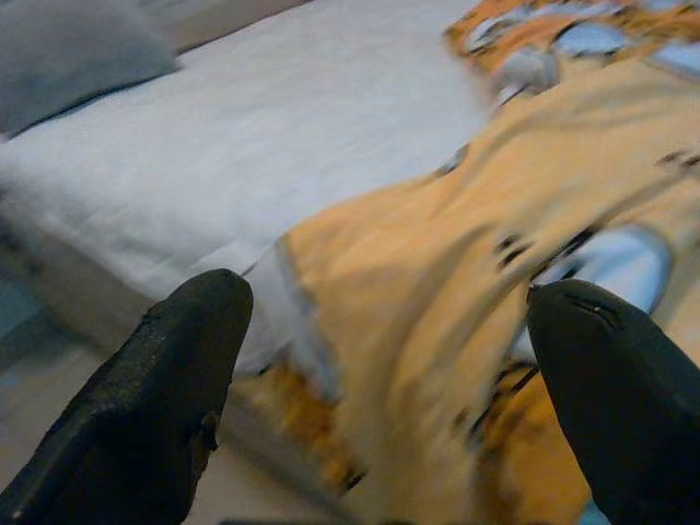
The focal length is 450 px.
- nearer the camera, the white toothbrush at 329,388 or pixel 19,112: Not in frame
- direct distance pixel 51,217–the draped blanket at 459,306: 70 cm
